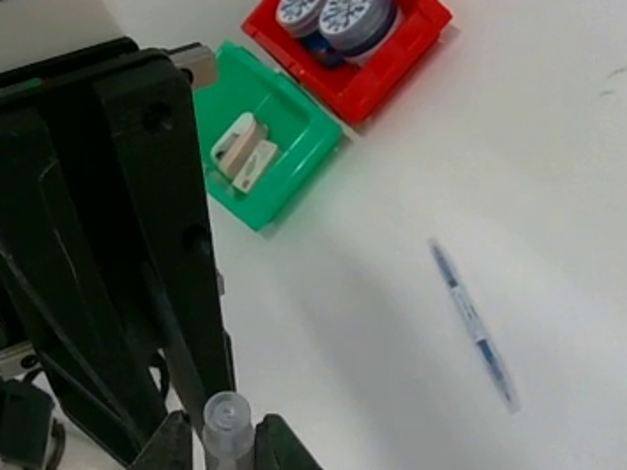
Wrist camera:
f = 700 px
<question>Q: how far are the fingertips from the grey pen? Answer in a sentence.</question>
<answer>It's 368mm.</answer>
